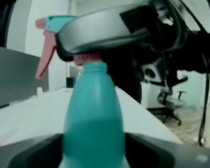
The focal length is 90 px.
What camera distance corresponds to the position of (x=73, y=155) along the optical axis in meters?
0.06

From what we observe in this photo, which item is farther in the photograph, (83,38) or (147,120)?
(147,120)

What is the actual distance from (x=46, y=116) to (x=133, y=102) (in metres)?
0.38

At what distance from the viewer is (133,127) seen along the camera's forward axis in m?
0.21

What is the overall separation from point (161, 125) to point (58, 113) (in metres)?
0.31

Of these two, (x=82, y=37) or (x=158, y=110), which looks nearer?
(x=82, y=37)

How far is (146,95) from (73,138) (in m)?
2.31

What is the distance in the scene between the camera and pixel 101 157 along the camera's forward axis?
0.06 m

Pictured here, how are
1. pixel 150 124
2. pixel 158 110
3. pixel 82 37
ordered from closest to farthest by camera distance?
1. pixel 82 37
2. pixel 150 124
3. pixel 158 110

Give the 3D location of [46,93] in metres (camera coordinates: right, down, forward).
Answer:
(-0.402, 0.065, 0.543)

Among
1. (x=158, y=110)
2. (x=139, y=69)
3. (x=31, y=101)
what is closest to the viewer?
(x=139, y=69)

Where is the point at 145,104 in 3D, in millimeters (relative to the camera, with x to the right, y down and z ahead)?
(1005, 483, 2138)

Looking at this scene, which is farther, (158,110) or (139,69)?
(158,110)

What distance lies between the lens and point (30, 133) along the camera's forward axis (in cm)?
14.0

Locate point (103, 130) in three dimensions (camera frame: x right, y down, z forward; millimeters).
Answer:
(-1, 35, 63)

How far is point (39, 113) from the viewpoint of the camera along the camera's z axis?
0.804ft

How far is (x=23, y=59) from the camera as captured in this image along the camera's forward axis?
0.33m

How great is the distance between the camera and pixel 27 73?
367 mm

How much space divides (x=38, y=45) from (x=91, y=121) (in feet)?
3.10

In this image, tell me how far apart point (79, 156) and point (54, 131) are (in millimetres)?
148

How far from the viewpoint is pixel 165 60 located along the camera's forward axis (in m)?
0.10

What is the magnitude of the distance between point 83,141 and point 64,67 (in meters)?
1.61

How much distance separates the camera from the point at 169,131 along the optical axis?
0.18 meters
